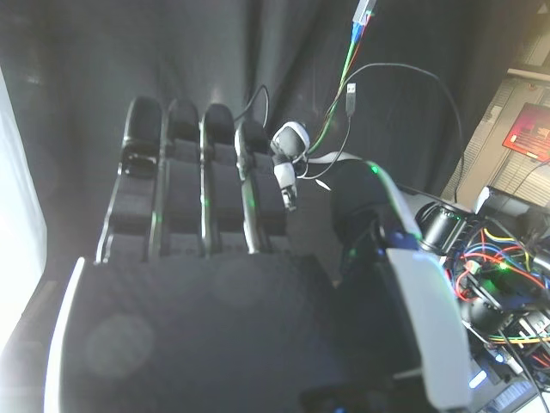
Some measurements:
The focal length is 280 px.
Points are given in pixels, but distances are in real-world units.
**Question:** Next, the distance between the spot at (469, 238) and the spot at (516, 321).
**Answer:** 4.3 inches.

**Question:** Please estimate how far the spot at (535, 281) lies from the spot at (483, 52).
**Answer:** 36.3 inches.

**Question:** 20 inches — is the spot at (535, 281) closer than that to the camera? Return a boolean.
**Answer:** True

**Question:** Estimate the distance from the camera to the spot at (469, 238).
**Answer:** 13.9 inches.

